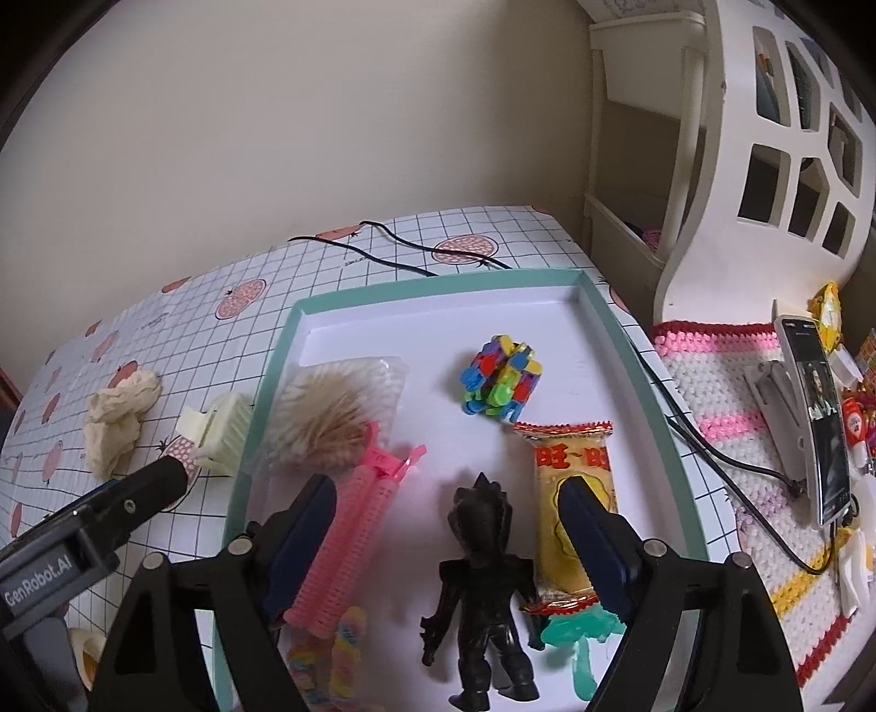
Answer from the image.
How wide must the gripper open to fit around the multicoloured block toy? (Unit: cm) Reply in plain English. Around 3.6 centimetres across.
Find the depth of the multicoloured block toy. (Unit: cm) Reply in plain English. About 17.3 centimetres.
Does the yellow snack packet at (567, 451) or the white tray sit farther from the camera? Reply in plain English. The white tray is further.
